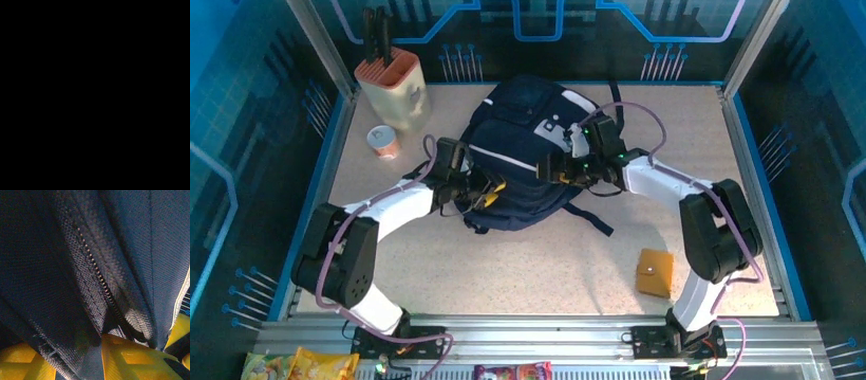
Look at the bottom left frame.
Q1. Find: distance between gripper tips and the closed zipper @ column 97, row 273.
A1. 4.9 cm.

